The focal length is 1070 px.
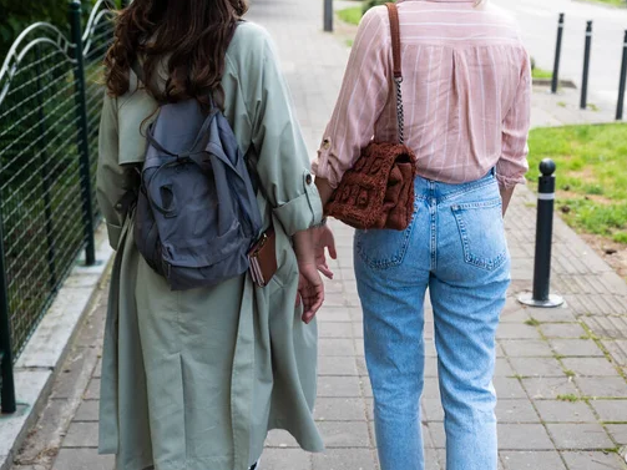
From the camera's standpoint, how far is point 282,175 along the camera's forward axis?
286 centimetres

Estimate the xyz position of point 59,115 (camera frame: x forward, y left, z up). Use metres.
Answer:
(6.02, 1.43, 0.67)

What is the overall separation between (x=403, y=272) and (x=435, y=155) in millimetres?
350

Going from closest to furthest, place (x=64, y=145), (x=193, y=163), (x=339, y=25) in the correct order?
(x=193, y=163) < (x=64, y=145) < (x=339, y=25)

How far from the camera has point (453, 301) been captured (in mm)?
3051

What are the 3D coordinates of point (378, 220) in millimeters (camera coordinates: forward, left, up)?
(2880, -175, 40)

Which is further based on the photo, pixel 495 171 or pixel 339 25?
pixel 339 25

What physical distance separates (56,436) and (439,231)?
6.81 feet

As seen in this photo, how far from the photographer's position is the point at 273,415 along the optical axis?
3.18m

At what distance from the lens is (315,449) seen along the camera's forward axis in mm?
3173

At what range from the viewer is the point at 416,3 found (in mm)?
2862

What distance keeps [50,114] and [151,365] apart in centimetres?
302

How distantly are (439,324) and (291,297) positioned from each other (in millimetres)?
450

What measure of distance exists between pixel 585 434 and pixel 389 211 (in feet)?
6.18

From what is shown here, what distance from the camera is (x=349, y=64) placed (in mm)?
2939

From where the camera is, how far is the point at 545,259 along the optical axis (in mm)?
5791

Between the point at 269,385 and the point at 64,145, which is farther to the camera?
the point at 64,145

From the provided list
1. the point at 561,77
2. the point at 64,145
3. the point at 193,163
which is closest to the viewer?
the point at 193,163

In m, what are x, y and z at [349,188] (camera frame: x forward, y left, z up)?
(2.99, -0.10, 0.13)

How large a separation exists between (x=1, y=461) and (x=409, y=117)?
80.9 inches

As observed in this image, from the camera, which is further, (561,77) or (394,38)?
(561,77)

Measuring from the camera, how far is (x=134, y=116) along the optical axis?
2806mm

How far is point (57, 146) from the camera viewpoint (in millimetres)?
6060
